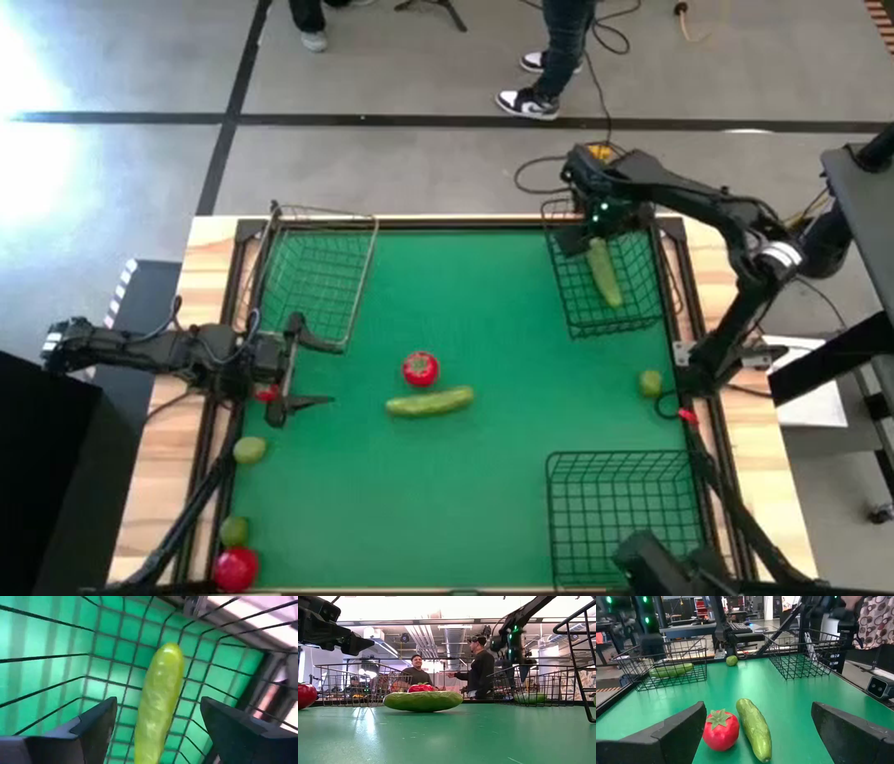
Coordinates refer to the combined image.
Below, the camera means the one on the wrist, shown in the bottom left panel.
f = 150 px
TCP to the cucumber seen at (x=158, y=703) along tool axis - 5.7 centimeters
